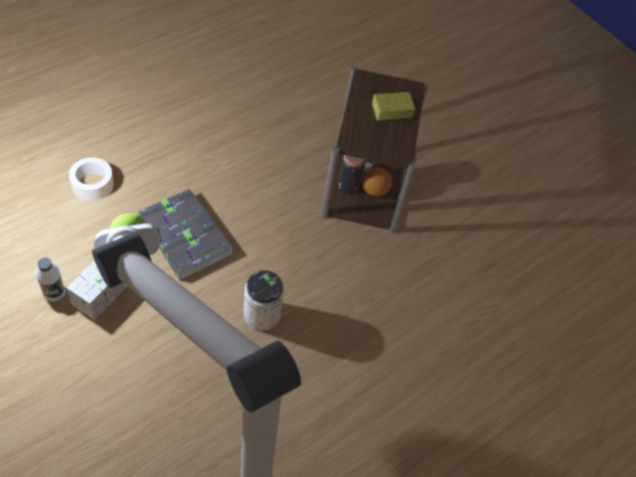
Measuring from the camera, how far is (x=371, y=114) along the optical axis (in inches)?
76.26

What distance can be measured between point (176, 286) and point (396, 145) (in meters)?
0.802

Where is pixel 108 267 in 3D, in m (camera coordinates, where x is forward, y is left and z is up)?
(1.331, 0.349, -0.049)

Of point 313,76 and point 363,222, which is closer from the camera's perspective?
point 363,222

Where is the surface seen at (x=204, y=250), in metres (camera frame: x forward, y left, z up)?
(1.946, 0.278, -0.030)

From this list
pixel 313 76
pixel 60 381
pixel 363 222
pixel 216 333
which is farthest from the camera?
pixel 313 76

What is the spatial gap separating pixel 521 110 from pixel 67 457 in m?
1.579

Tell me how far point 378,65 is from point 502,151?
469 millimetres

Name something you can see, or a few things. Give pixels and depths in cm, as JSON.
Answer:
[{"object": "bottle", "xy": [50, 279], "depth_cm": 179.0}]

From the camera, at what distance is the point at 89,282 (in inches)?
71.18

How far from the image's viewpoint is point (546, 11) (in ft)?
8.727

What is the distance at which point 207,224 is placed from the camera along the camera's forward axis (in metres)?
1.992

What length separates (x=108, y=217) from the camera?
2.012 m

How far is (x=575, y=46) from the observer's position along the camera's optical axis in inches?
101.32

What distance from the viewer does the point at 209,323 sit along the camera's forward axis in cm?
118.6

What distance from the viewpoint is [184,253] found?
1.935 meters

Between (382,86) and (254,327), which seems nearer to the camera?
(254,327)

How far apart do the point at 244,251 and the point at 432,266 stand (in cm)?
47.7
